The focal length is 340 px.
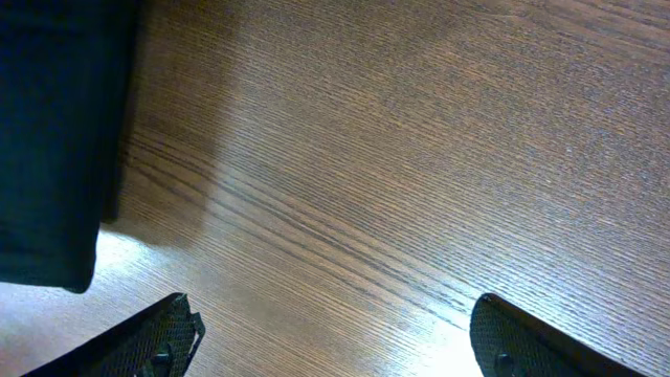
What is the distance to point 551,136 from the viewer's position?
17.4 centimetres

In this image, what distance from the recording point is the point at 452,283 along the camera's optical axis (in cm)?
20.1

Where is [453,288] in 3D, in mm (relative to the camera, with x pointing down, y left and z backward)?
(60, -72, -201)

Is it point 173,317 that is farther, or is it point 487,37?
point 487,37

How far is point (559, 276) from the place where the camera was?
7.28 inches

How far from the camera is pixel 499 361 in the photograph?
0.267ft

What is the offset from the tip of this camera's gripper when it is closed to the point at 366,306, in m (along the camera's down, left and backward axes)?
(0.041, -0.023, -0.123)

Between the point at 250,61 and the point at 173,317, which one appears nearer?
the point at 173,317

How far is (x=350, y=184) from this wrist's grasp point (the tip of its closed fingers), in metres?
0.117

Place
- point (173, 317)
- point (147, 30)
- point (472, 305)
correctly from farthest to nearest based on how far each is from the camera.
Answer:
point (147, 30), point (472, 305), point (173, 317)

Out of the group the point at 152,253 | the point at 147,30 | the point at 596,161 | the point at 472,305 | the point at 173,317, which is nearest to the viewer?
the point at 173,317

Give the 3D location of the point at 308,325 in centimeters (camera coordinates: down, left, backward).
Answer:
(9.4, 1.6, -23.1)

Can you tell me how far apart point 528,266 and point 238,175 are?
0.183 metres

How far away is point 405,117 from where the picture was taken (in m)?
0.191

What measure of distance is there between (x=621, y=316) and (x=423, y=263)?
0.106 meters

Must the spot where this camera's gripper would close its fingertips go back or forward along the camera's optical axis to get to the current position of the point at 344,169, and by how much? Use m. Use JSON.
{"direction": "forward", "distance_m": 0.110}

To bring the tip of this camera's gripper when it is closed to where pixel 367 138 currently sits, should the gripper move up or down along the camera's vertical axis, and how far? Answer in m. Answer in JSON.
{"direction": "up", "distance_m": 0.063}

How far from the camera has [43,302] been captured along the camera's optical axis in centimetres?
29.5

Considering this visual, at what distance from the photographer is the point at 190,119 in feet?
0.741

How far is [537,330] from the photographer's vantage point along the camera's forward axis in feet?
0.228

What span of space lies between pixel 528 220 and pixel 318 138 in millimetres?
126

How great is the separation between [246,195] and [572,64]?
0.196 metres

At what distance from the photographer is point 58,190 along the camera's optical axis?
0.781ft

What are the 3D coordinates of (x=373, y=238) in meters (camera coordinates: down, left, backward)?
(0.031, -0.025, -0.208)

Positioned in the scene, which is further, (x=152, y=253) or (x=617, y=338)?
(x=152, y=253)

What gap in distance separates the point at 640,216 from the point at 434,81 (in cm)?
12.4

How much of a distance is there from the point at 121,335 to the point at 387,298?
0.170 metres
